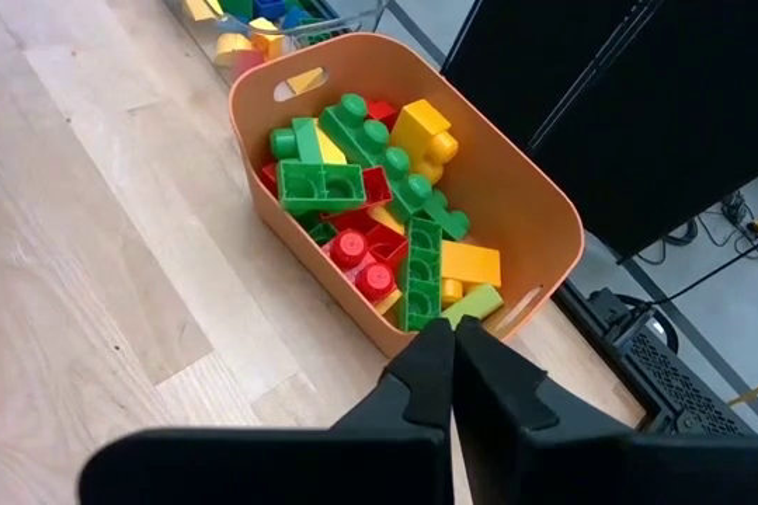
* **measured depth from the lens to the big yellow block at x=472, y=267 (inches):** 17
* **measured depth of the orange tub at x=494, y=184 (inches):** 16
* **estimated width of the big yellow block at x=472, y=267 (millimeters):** 36
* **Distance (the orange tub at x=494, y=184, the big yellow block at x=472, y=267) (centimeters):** 8
